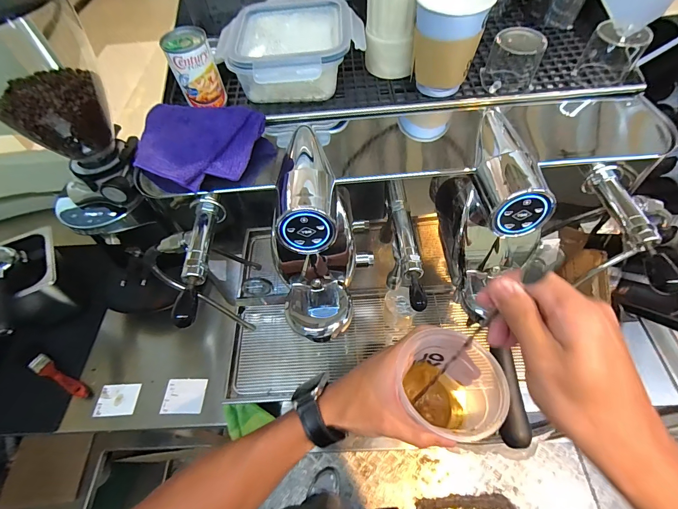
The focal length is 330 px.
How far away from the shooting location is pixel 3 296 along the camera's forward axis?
627 mm

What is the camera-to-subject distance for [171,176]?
0.38 metres

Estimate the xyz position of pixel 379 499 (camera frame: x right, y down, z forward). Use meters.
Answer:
(0.152, 0.922, 1.259)

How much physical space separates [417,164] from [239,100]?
593 mm

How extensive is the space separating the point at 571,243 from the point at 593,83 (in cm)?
28.0

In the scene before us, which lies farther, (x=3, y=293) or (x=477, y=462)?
(x=477, y=462)

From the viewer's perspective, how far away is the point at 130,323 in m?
0.90

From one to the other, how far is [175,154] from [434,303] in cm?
49.1

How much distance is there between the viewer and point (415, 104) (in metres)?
0.45

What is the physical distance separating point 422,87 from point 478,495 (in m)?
1.43

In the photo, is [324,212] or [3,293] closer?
[324,212]

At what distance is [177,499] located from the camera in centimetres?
32.7

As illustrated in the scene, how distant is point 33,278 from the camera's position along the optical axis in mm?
690

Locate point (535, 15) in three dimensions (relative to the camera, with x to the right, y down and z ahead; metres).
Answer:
(0.300, -0.364, 0.510)

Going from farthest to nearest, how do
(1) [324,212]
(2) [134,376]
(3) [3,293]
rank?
1. (2) [134,376]
2. (3) [3,293]
3. (1) [324,212]

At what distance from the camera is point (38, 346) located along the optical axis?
0.73 meters

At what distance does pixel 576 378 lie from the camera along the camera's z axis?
200mm

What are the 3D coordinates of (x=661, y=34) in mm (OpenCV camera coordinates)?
(474, -323, 491)

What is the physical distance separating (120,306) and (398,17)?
0.78m

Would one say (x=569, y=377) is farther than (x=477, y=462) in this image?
No

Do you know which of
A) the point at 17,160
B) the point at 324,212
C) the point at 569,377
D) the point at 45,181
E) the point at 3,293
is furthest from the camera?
the point at 45,181

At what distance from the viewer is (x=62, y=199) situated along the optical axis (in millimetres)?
613
